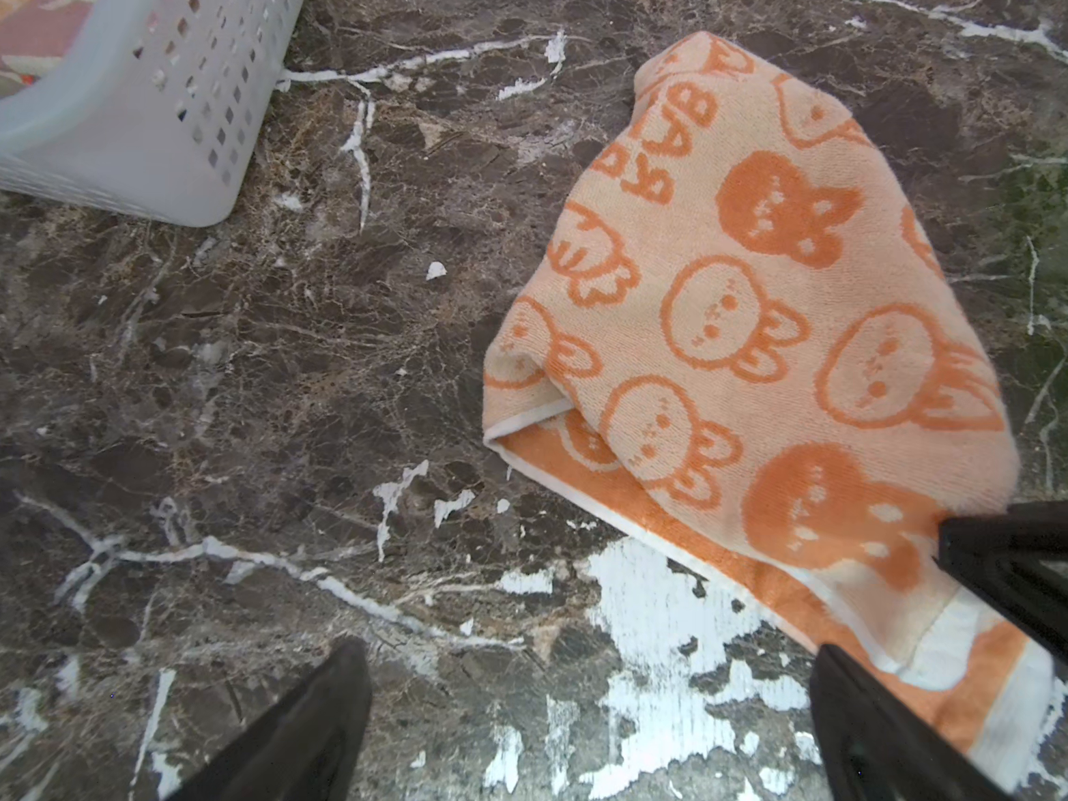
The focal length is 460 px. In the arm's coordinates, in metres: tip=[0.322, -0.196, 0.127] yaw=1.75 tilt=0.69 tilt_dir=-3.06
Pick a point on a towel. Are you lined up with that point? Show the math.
Towel: pixel (740, 382)
Where the gripper would land if it went straight down: (559, 590)
Offset right in the image ≈ 0.071 m
Offset up in the image ≈ 0.080 m
Image right, in the arm's axes = (cos(yaw), sin(yaw)) = (cos(1.75), sin(1.75)) = (-0.178, 0.984)
Image up, in the arm's axes = (-sin(yaw), cos(yaw)) = (-0.984, -0.178)
Move = offset right × image right + offset up × image up = 0.071 × (-0.178, 0.984) + 0.080 × (-0.984, -0.178) = (-0.091, 0.056) m
New position = tip + move = (0.322, -0.196) + (-0.091, 0.056) = (0.231, -0.140) m
Distance to move = √((-0.091)² + 0.056²) = 0.107 m
Lined up (within 0.02 m)? 0.107 ≥ 0.02, so no
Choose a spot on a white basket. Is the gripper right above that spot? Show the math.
White basket: pixel (131, 132)
Where the gripper would land if it went straight down: (559, 590)
Offset right in the image ≈ -0.148 m
Offset up in the image ≈ 0.150 m
Image right, in the arm's axes = (cos(yaw), sin(yaw)) = (cos(1.75), sin(1.75)) = (-0.178, 0.984)
Image up, in the arm's axes = (-sin(yaw), cos(yaw)) = (-0.984, -0.178)
Move = offset right × image right + offset up × image up = -0.148 × (-0.178, 0.984) + 0.150 × (-0.984, -0.178) = (-0.121, -0.172) m
New position = tip + move = (0.322, -0.196) + (-0.121, -0.172) = (0.201, -0.368) m
Distance to move = √((-0.121)² + (-0.172)²) = 0.210 m
Lined up (within 0.02 m)? 0.210 ≥ 0.02, so no
